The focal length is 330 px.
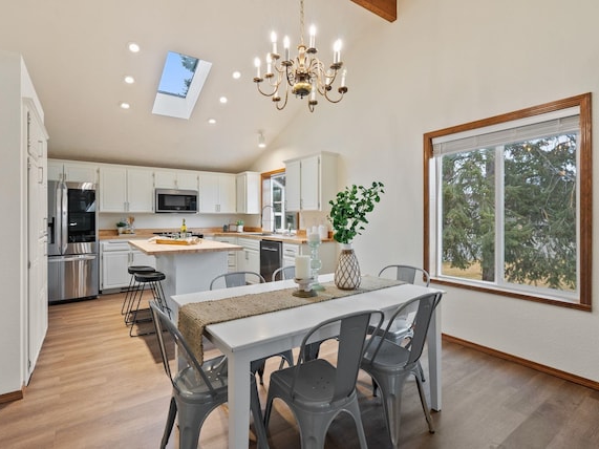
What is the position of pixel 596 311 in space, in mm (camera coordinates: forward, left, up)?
(2578, -2209, -645)

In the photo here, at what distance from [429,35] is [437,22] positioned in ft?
0.43

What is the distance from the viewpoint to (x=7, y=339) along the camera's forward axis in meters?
2.17

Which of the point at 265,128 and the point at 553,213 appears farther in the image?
the point at 265,128

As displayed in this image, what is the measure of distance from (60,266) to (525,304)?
5.53 meters

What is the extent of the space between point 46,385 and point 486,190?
4.11m

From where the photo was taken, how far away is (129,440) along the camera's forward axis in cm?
184

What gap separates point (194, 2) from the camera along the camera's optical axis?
3.51 metres

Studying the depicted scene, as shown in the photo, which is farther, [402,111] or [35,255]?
[402,111]

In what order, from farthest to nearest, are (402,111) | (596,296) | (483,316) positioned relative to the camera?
(402,111), (483,316), (596,296)

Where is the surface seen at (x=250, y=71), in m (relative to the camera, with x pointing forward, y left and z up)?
(4.61, 0.69, 2.12)

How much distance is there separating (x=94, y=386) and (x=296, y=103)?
184 inches

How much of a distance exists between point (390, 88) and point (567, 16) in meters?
1.70

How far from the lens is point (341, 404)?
1551mm

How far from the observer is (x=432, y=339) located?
2176mm

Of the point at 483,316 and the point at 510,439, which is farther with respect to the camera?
the point at 483,316

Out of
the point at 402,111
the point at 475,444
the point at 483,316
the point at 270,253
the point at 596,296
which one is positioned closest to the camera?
the point at 475,444

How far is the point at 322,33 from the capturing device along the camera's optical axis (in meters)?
4.24

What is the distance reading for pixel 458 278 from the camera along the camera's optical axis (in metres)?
3.56

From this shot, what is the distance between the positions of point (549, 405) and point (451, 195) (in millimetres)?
2023

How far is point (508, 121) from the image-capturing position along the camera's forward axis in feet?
9.99

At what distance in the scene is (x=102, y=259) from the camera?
5096 millimetres

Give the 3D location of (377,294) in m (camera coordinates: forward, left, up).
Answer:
(2.21, -0.50, -0.46)
